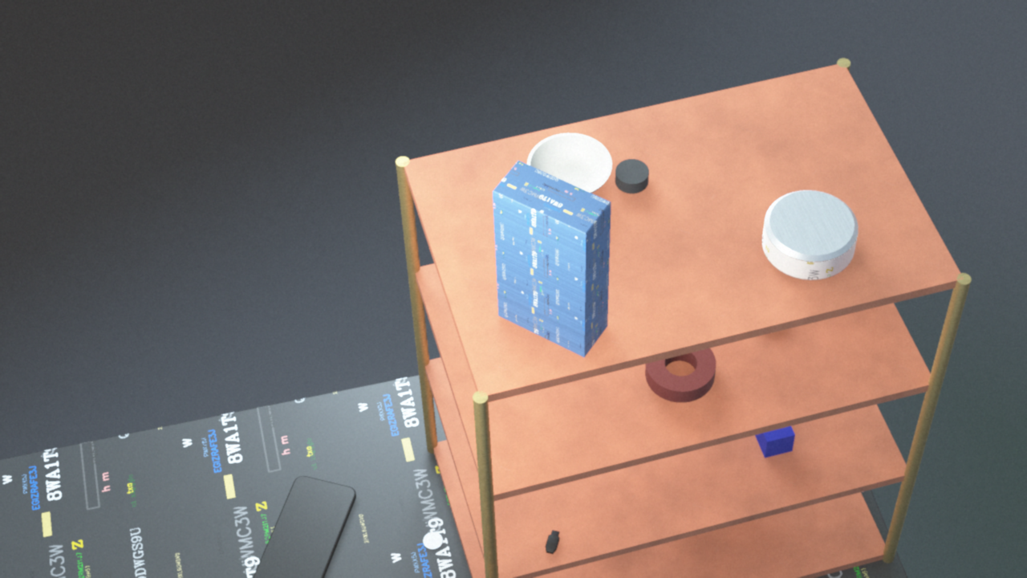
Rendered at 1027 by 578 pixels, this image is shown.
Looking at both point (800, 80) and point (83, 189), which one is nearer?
point (800, 80)

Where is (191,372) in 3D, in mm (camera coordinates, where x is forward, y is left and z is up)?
(3266, 570, -148)

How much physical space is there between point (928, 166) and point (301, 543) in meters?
1.837

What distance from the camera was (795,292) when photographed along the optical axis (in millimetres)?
1677

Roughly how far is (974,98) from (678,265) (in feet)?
6.908

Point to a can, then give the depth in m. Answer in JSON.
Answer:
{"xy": [809, 234], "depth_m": 1.673}

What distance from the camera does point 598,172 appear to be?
176.1 cm

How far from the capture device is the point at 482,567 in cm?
207.3

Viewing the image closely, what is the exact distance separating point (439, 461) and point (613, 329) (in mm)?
560

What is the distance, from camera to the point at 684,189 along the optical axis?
5.761 feet

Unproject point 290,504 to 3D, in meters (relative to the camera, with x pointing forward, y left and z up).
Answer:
(2.133, 0.257, -0.249)

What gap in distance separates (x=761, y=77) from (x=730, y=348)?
1.919 m

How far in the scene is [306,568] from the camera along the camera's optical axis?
6.825ft

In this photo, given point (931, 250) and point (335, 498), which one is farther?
point (335, 498)

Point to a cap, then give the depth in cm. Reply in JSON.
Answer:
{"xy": [631, 176], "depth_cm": 174.9}

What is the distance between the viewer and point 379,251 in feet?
11.244

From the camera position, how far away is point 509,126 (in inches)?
142.32

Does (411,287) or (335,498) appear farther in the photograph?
(335,498)

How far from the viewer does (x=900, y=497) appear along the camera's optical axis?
1.971 metres
